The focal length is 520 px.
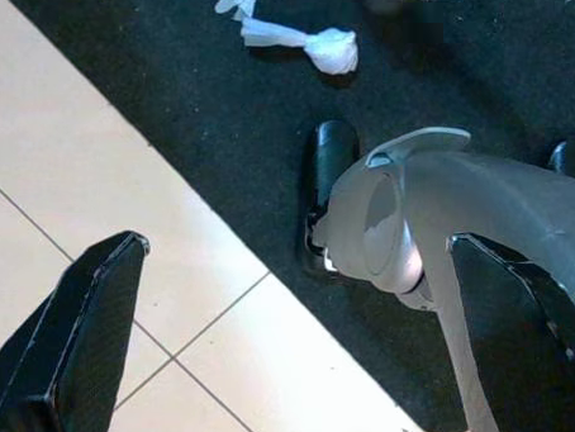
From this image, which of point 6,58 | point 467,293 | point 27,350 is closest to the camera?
point 27,350

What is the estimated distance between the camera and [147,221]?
0.656 m

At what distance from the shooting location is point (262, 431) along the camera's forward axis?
73.0 cm

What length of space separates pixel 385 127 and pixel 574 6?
27.0cm

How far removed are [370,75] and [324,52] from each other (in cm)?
7.0

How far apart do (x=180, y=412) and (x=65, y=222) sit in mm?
305

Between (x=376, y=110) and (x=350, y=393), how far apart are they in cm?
38.4

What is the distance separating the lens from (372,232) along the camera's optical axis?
32.9 cm

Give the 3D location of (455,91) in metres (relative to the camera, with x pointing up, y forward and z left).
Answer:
(0.154, 0.632, -0.208)

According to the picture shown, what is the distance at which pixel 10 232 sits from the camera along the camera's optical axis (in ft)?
2.149

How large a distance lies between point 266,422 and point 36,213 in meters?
0.421

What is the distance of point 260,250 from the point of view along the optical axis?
66.9 centimetres

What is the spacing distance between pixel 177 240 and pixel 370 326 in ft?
0.919

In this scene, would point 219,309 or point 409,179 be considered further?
point 219,309

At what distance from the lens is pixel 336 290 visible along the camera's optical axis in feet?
2.251

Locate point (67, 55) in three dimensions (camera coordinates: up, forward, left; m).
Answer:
(0.197, 0.605, 0.268)

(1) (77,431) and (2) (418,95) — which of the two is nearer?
(1) (77,431)

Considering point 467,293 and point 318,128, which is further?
point 318,128

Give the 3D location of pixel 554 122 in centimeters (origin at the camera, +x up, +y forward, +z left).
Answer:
(11.9, 64.9, -33.7)

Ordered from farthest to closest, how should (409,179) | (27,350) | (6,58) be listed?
(6,58), (409,179), (27,350)

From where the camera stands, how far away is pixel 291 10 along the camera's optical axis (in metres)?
0.600

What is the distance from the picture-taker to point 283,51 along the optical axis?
2.003 ft

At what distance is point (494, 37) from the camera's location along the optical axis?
0.621 meters
